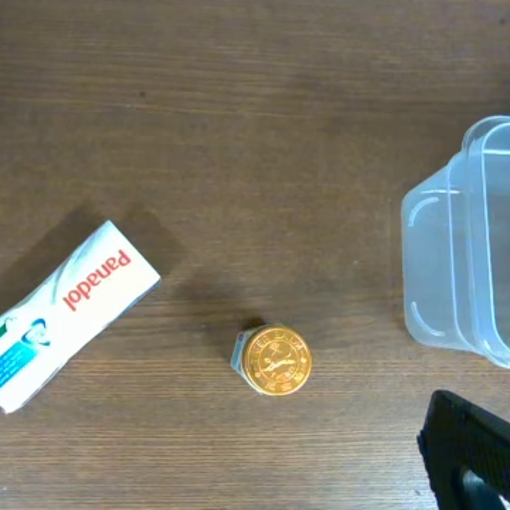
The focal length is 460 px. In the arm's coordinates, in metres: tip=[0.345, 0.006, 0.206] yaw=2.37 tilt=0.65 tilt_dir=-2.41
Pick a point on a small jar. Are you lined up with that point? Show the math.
Small jar: at (271, 354)
Spot straight below the gripper: (186, 368)
Gap right in the image: about 0.048 m
Gap up in the image: about 0.011 m
Image right, in the arm's axes = (cos(yaw), sin(yaw)) = (cos(2.37), sin(2.37)) = (-0.717, 0.697)
Image up, in the arm's axes = (-sin(yaw), cos(yaw)) = (-0.697, -0.717)
Move = gap right * image right + gap up * image up = 0.048 * (-0.717, 0.697) + 0.011 * (-0.697, -0.717) = (-0.042, 0.026) m
Target = tip + move = (0.345, 0.006) + (-0.042, 0.026) = (0.303, 0.032) m
Distance to move = sqrt((-0.042)^2 + 0.026^2) = 0.049 m
Lined up (within 0.02 m)? 0.049 >= 0.02, so no
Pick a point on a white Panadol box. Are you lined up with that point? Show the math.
White Panadol box: at (23, 347)
Spot straight below the gripper: (186, 368)
Gap right in the image: about -0.096 m
Gap up in the image: about 0.013 m
Image right, in the arm's axes = (cos(yaw), sin(yaw)) = (cos(2.37), sin(2.37)) = (-0.717, 0.697)
Image up, in the arm's axes = (-sin(yaw), cos(yaw)) = (-0.697, -0.717)
Move = gap right * image right + gap up * image up = -0.096 * (-0.717, 0.697) + 0.013 * (-0.697, -0.717) = (0.060, -0.076) m
Target = tip + move = (0.345, 0.006) + (0.060, -0.076) = (0.405, -0.070) m
Distance to move = sqrt(0.060^2 + (-0.076)^2) = 0.097 m
Lined up (within 0.02 m)? 0.097 >= 0.02, so no
